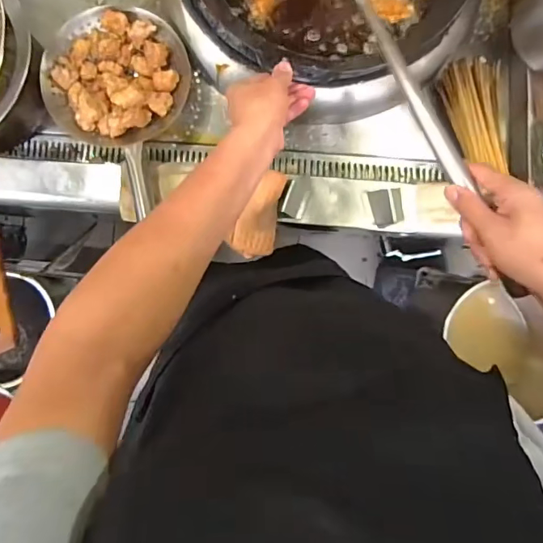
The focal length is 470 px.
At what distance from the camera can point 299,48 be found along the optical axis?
59.9 centimetres

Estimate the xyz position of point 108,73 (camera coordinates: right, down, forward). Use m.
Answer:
(-0.266, -0.323, 0.688)

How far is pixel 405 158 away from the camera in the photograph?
2.559 feet

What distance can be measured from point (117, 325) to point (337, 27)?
0.496m

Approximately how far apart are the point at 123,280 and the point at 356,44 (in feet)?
1.514

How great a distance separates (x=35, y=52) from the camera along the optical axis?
635mm

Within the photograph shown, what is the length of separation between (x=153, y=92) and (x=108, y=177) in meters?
0.195

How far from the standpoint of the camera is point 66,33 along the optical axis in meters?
0.652

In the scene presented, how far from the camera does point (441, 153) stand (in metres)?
0.483

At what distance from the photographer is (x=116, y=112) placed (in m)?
0.679

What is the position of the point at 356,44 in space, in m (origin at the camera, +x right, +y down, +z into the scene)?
(0.117, -0.317, 0.601)

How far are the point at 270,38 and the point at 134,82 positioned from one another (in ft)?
0.800

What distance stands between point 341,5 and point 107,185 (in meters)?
0.499

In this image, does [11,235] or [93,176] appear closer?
[93,176]

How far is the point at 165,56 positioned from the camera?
685 millimetres

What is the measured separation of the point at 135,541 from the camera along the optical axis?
0.221 meters

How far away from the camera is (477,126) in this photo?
0.702 meters

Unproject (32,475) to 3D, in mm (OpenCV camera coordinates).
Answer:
(-123, 100, 254)

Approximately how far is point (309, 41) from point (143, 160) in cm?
30.1
